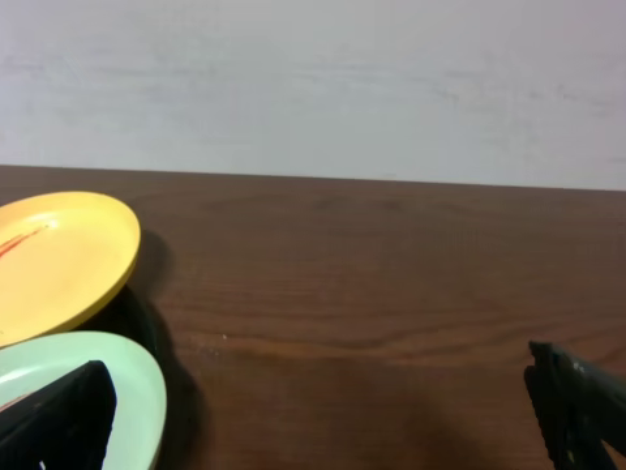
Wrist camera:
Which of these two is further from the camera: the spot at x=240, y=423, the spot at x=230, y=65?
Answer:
the spot at x=230, y=65
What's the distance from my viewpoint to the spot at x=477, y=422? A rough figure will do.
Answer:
approximately 28cm
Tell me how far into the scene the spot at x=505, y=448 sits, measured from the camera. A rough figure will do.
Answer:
approximately 26cm
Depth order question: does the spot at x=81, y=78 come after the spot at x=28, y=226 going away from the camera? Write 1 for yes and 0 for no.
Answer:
1
